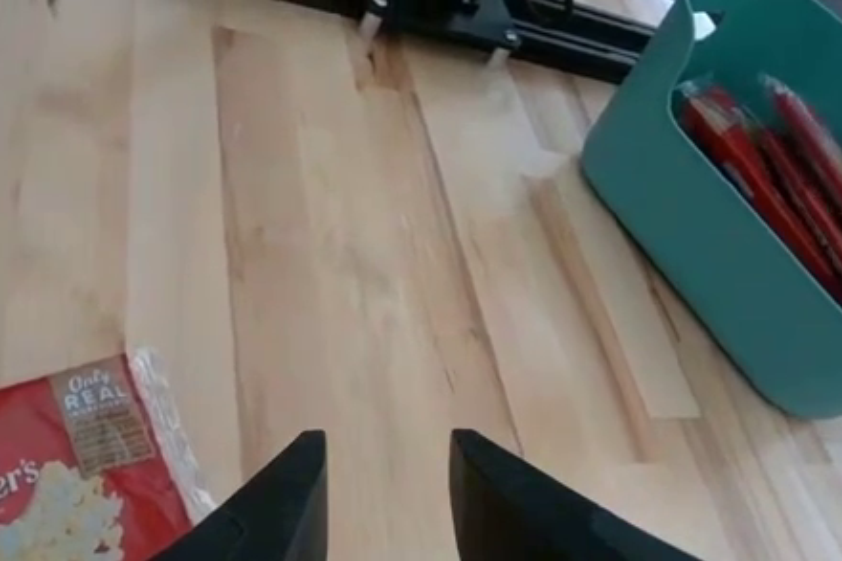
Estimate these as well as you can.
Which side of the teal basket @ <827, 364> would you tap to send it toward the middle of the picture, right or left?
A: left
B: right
B: right
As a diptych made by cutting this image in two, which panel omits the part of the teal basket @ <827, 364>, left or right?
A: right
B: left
B: left
